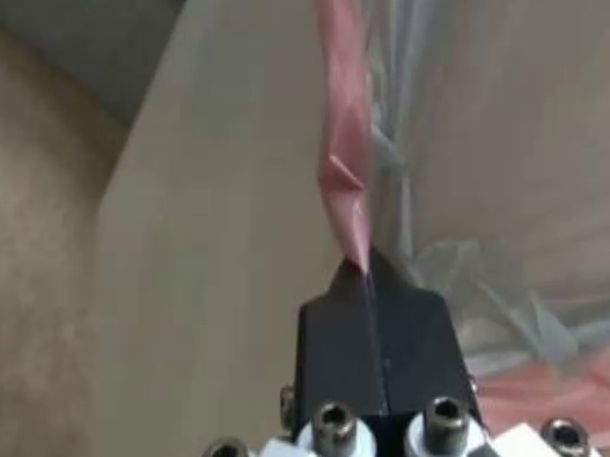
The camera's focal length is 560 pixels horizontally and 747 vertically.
> Next: the surface at 43,150 or the surface at 65,430, which is closer to the camera?
the surface at 65,430
> I'd like the distance from the camera to the surface at 68,144. Report lengths in metres.
about 0.702 m
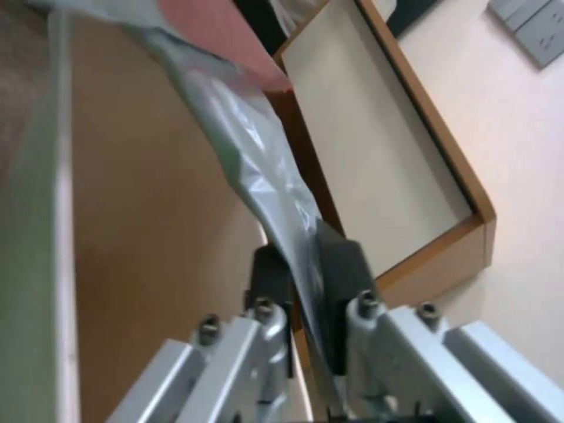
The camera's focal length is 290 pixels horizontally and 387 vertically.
> Next: the surface at 493,181 or the surface at 462,180, which is closer to the camera?
the surface at 462,180
> I'd like the distance from the camera to the surface at 541,188. Report lengths in metres.
about 0.557 m
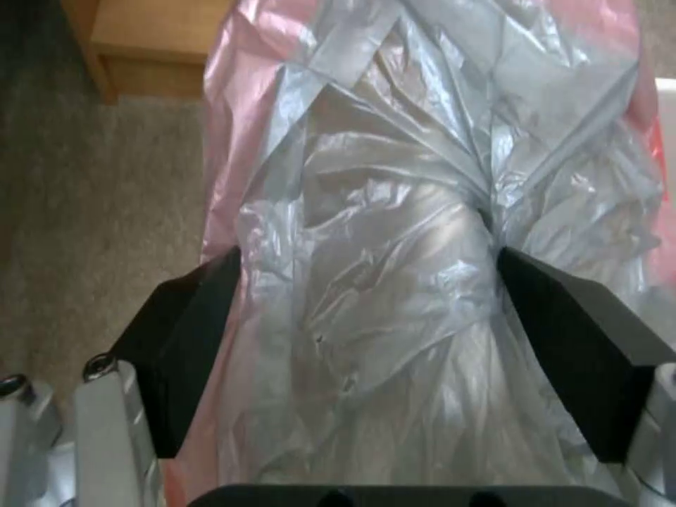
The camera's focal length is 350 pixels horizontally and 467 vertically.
> I'd like the distance from the camera to the surface at 74,225. Report lengths in metres.
about 0.357 m
